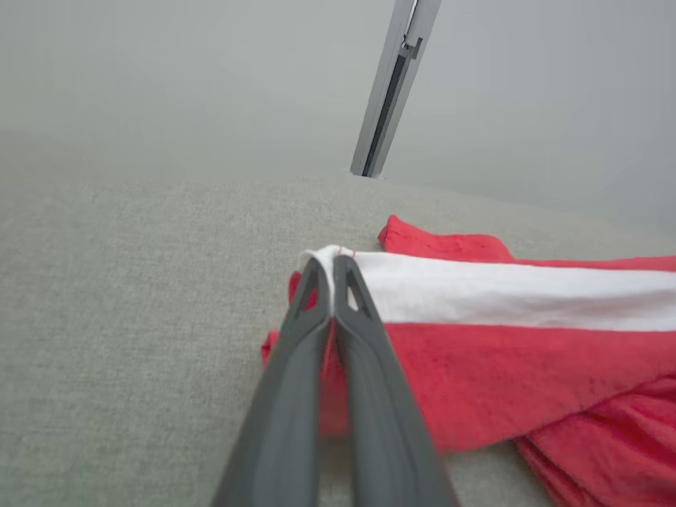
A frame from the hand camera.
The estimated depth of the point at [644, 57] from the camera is 63 cm.
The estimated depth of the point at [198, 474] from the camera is 13 cm.
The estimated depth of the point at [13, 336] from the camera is 16 cm.
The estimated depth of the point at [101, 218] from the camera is 24 cm.
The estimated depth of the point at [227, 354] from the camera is 17 cm.
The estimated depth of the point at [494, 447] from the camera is 17 cm.
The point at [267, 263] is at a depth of 23 cm.
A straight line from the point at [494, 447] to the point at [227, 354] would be 14 cm long.
